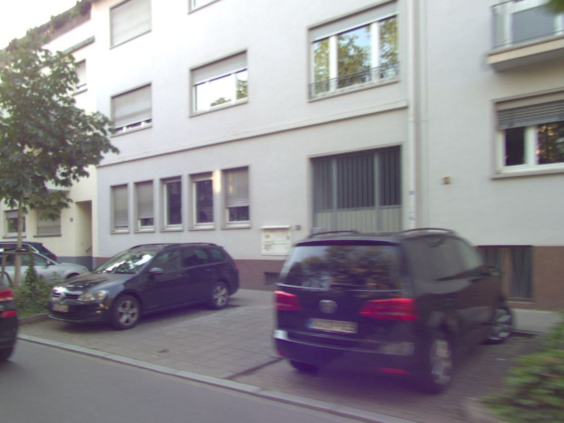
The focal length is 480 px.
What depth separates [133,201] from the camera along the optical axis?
54.0 feet

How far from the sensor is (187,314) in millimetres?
9853

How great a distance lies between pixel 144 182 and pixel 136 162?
749 millimetres

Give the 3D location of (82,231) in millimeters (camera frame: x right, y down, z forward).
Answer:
(-8114, 781, 18771)

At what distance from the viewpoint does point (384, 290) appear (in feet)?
15.2

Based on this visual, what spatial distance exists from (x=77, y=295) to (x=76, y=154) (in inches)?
179

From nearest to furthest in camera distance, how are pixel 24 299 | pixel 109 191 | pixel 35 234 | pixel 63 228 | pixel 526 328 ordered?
pixel 24 299, pixel 526 328, pixel 109 191, pixel 63 228, pixel 35 234

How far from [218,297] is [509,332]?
5.66m

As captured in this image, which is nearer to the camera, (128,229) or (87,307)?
(87,307)

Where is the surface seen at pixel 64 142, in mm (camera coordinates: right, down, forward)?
(-4957, -1531, 10576)

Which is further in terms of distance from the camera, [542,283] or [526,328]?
[542,283]

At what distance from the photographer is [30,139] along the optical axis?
9.49 m

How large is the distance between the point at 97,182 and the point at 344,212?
10.1 meters

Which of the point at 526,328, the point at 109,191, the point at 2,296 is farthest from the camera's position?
the point at 109,191

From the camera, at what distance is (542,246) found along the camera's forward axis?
31.7 ft

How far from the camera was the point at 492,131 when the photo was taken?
1026 centimetres

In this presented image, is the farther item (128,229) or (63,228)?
(63,228)

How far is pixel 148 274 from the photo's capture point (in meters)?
8.87

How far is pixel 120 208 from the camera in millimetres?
17077

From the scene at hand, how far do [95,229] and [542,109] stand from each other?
570 inches

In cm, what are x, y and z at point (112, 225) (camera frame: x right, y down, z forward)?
(-628, 48, 1722)

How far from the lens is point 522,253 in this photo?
9948 mm

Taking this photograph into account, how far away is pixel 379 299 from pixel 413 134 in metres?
7.11
